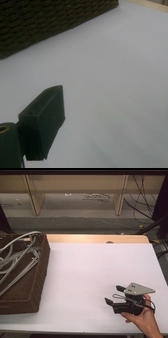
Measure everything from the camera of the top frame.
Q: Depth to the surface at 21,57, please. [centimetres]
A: 34.4 centimetres
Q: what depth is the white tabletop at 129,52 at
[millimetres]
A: 305 millimetres
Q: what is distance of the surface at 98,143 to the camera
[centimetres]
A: 19.0 centimetres
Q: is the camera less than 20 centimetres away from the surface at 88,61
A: no
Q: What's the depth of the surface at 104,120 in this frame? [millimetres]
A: 211 millimetres
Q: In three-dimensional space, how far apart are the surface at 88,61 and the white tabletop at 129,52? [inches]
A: 3.4 inches
